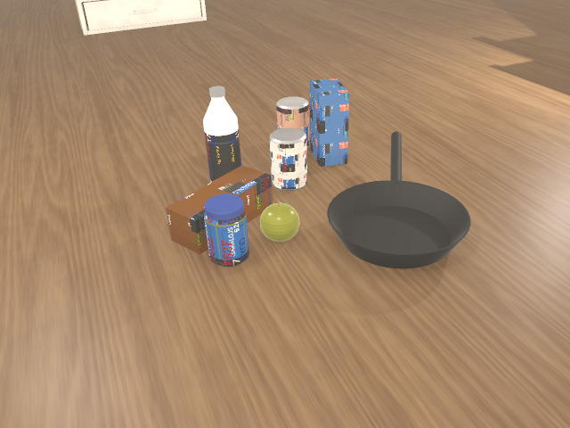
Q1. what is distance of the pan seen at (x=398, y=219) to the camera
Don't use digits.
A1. ninety-six centimetres

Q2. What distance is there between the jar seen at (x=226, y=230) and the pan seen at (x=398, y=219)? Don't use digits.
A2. thirty-three centimetres

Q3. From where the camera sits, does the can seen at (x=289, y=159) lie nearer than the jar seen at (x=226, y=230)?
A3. no

